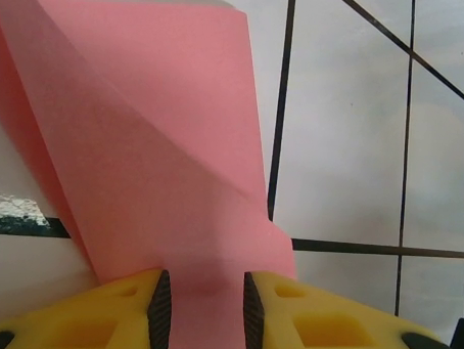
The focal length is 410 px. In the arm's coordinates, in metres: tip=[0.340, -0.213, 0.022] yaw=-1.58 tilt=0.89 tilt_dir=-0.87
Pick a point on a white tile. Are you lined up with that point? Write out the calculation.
White tile: at (340, 174)
Going straight down, the gripper lands at: (177, 279)
Offset right in the image ≈ 0.082 m
Offset up in the image ≈ 0.026 m
Image right, in the arm's axes = (cos(yaw), sin(yaw)) = (cos(-1.58), sin(-1.58)) = (-0.009, -1.000)
Image up, in the arm's axes = (-sin(yaw), cos(yaw)) = (1.000, -0.009)
Move = offset right × image right + offset up × image up = 0.082 × (-0.009, -1.000) + 0.026 × (1.000, -0.009) = (0.025, -0.082) m
Target = tip + move = (0.340, -0.213) + (0.025, -0.082) = (0.365, -0.295) m
Length of the move = √(0.025² + (-0.082)²) = 0.086 m
Lined up (within 0.02 m)? 0.086 ≥ 0.02, so no
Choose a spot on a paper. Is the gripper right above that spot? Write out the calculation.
Paper: at (125, 100)
Going straight down, the gripper lands at: (177, 279)
Offset right in the image ≈ -0.016 m
Offset up in the image ≈ 0.043 m
Image right, in the arm's axes = (cos(yaw), sin(yaw)) = (cos(-1.58), sin(-1.58)) = (-0.009, -1.000)
Image up, in the arm's axes = (-sin(yaw), cos(yaw)) = (1.000, -0.009)
Move = offset right × image right + offset up × image up = -0.016 × (-0.009, -1.000) + 0.043 × (1.000, -0.009) = (0.043, 0.016) m
Target = tip + move = (0.340, -0.213) + (0.043, 0.016) = (0.383, -0.197) m
Length of the move = √(0.043² + 0.016²) = 0.046 m
Lined up (within 0.02 m)? 0.046 ≥ 0.02, so no
